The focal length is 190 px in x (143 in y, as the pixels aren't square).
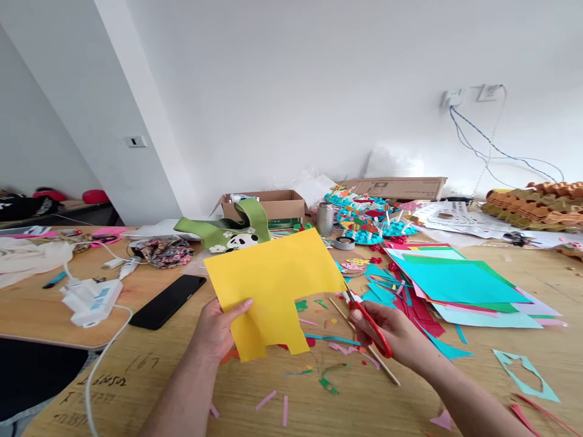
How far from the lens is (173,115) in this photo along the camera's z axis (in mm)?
1057

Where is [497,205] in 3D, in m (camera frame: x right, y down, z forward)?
(0.948, -0.077, 0.895)

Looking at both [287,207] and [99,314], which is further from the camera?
[287,207]

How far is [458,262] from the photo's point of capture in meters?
0.561

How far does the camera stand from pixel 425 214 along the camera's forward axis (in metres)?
0.912

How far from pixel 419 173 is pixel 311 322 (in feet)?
3.228

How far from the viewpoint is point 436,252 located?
61.4 centimetres

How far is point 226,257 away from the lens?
336 millimetres

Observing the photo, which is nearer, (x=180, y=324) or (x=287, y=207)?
(x=180, y=324)

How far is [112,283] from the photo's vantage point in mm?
498

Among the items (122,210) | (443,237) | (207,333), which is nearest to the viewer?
(207,333)

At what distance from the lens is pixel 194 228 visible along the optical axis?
0.523 metres

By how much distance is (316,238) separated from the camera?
0.327 m

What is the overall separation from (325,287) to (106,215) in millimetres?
1980

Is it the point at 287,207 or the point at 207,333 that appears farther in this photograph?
the point at 287,207

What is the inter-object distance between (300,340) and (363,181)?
99.9cm

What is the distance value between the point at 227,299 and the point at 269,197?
675 mm

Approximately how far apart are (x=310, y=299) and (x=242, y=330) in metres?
0.191

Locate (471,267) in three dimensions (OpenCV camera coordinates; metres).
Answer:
(0.496, 0.178, 0.536)

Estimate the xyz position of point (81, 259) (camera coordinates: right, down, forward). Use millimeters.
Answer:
(-746, 195, 658)

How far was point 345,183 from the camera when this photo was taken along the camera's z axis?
44.91 inches

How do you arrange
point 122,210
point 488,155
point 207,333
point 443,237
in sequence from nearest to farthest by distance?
point 207,333
point 443,237
point 488,155
point 122,210

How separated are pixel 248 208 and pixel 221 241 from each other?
0.191 meters
